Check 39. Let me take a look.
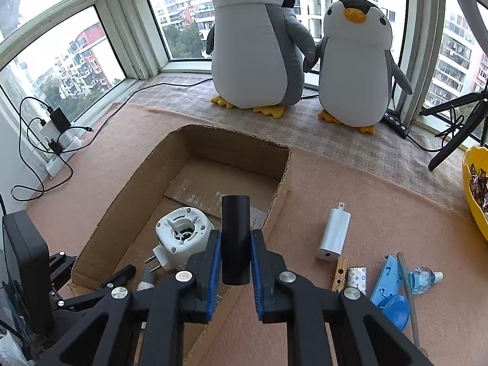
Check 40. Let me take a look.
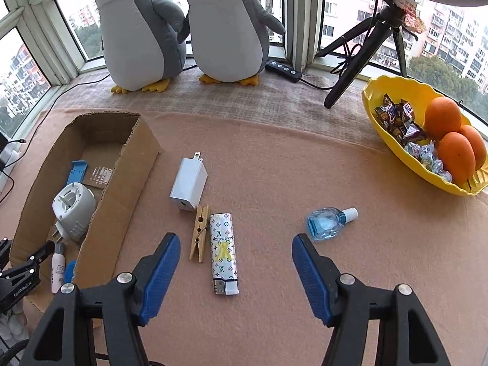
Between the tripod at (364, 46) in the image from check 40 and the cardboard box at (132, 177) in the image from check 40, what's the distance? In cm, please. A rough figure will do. 34 centimetres or so.
